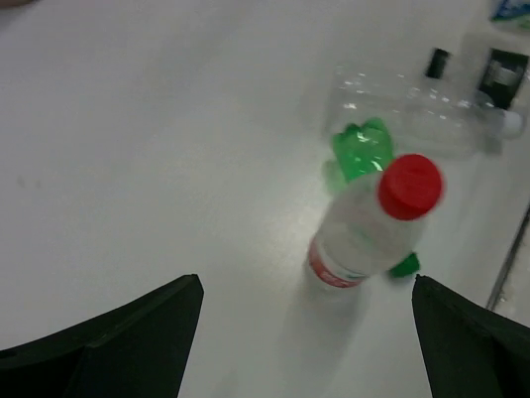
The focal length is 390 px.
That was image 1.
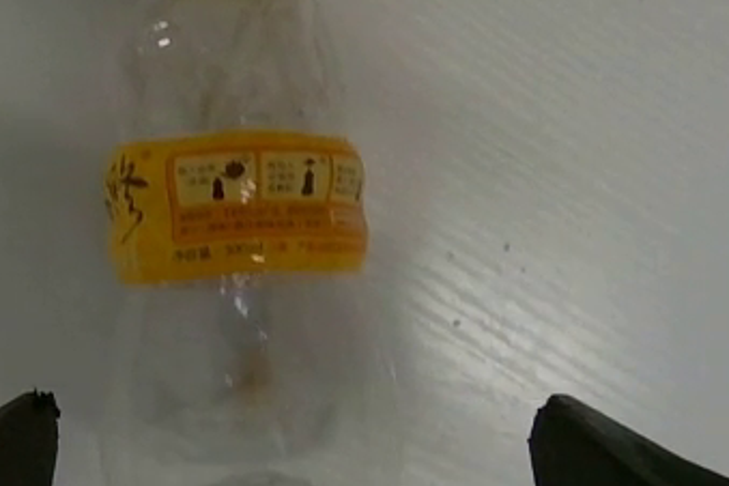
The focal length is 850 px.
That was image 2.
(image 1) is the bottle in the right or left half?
right
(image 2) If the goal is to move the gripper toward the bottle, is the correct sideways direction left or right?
left
